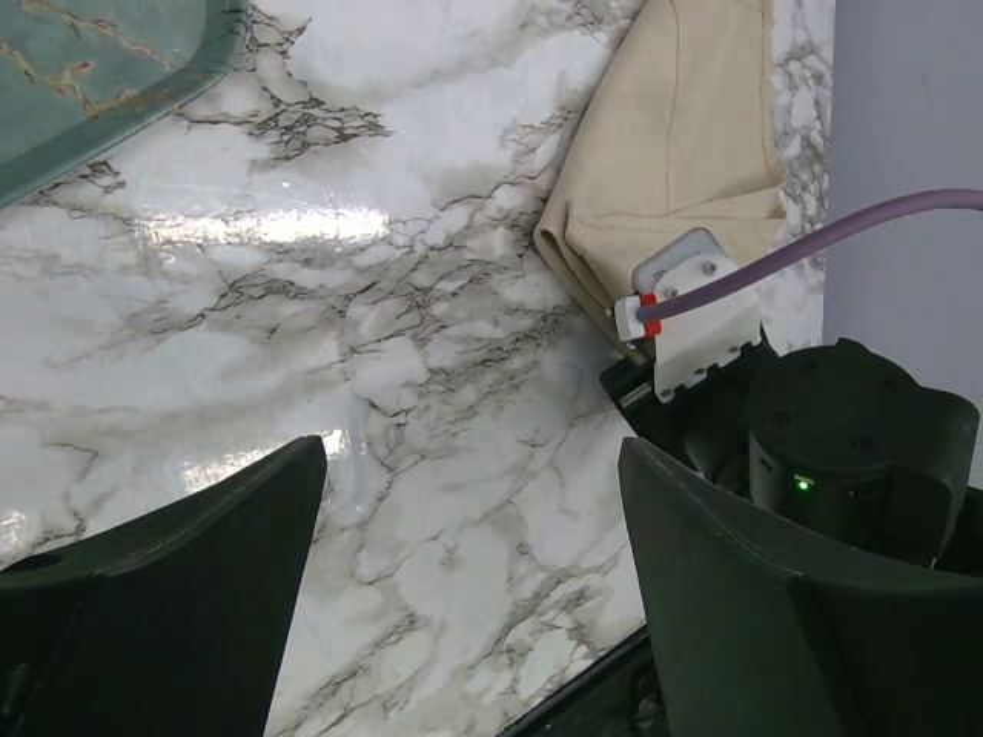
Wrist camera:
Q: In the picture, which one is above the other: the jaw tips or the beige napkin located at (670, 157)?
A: the beige napkin located at (670, 157)
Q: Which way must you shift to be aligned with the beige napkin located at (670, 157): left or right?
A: right
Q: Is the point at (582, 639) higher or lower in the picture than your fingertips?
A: lower
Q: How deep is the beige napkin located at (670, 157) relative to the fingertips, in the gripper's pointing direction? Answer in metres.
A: 0.327
